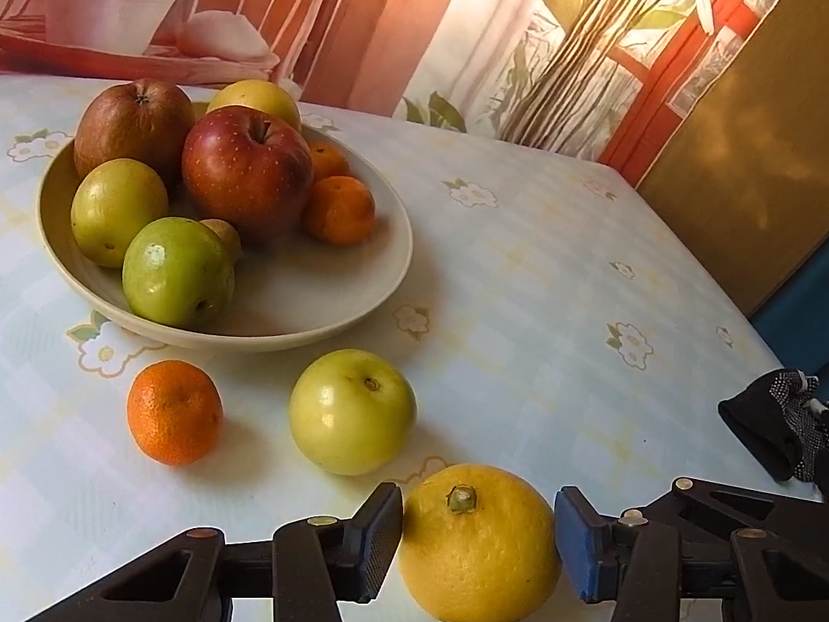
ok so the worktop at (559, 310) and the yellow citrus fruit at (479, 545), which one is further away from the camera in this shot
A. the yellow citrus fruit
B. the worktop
B.
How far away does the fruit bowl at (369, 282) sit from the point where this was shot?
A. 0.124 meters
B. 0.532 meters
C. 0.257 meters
C.
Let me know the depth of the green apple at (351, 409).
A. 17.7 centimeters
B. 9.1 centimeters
A.
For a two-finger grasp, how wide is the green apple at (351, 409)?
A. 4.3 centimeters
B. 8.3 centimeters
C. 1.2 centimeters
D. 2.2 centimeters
A.
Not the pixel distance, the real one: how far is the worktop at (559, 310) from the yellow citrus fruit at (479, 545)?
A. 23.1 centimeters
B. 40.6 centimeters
A.
